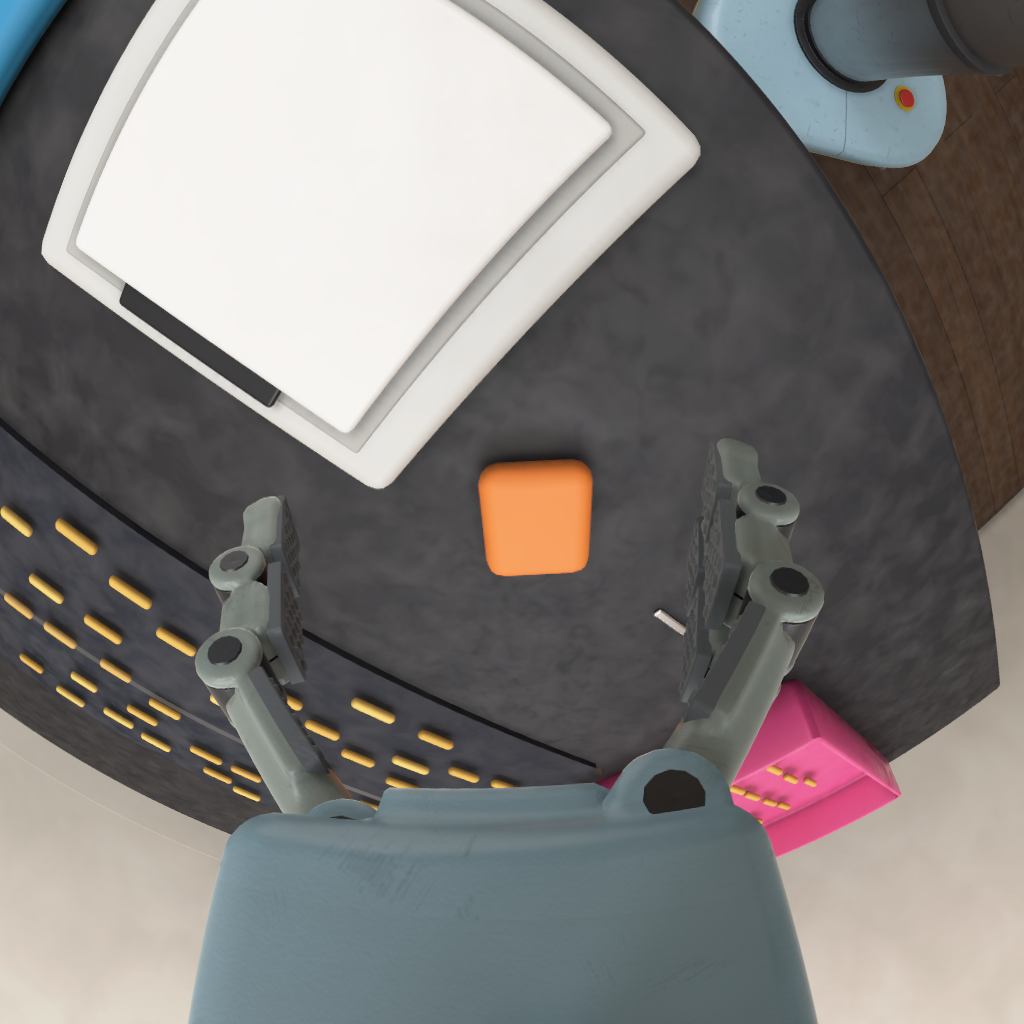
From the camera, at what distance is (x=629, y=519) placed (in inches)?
15.36

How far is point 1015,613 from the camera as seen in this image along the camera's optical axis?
1.137 metres

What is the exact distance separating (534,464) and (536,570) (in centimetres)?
8.4

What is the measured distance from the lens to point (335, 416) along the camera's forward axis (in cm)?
29.0

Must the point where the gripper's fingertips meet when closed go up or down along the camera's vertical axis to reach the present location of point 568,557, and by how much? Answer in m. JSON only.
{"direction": "down", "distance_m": 0.033}

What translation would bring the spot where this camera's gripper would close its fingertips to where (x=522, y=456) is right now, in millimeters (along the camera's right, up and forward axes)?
(12, 38, 210)

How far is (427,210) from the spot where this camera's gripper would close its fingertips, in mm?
172

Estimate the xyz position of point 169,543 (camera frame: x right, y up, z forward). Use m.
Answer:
(-0.309, -0.028, 0.397)

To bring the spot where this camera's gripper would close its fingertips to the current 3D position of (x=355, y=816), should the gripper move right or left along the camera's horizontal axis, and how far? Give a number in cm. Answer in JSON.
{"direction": "left", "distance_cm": 1.8}

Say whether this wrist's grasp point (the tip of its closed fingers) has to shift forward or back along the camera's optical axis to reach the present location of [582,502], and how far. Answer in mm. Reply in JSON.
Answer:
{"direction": "forward", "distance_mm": 201}

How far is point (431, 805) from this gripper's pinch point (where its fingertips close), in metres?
0.097

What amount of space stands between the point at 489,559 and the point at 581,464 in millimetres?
99

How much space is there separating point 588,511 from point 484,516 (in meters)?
0.072

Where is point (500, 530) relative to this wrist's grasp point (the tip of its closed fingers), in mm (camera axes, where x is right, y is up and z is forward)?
(-3, -13, 213)

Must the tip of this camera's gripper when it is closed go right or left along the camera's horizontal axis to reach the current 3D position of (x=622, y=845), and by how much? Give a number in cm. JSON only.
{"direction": "right", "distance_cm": 1.7}

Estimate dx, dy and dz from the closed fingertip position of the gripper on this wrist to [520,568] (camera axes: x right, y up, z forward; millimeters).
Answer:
(11, -41, 234)

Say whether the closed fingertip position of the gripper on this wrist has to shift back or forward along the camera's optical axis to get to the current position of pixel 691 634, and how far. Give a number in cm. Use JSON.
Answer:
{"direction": "back", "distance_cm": 2.8}

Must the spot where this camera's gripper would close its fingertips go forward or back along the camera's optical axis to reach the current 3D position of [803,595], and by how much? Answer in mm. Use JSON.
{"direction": "back", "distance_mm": 65}

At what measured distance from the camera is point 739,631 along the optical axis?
0.076 metres

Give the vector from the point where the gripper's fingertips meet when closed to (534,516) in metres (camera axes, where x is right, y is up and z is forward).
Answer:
(0.020, -0.003, 0.206)
